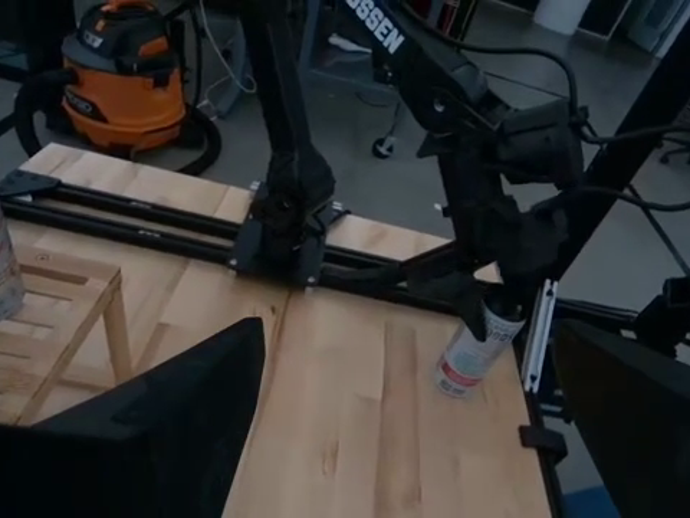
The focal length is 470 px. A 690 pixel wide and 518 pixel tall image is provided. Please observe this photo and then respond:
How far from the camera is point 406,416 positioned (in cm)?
54.5

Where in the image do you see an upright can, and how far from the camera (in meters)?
(467, 357), 0.532 meters

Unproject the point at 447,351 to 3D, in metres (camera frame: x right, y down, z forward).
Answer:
(0.126, 0.113, 0.560)

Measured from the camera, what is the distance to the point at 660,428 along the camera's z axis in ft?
0.23

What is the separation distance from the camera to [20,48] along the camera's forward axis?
2.48 metres

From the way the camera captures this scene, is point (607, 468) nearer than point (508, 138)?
Yes

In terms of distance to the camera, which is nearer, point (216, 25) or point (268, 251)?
point (268, 251)

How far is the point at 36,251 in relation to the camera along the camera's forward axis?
0.39 meters

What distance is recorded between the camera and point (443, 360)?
570 mm

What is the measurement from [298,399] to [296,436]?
0.04 m

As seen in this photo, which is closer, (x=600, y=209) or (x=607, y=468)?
(x=607, y=468)

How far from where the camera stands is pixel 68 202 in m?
0.68

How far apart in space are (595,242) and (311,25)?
6.760 ft

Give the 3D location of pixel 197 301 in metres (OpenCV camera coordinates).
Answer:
(-0.186, 0.054, 0.606)

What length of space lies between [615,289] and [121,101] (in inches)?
101.52

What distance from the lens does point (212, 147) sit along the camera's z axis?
241.3 centimetres

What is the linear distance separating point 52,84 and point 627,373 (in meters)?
2.46

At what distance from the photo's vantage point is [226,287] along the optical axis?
63.5 cm
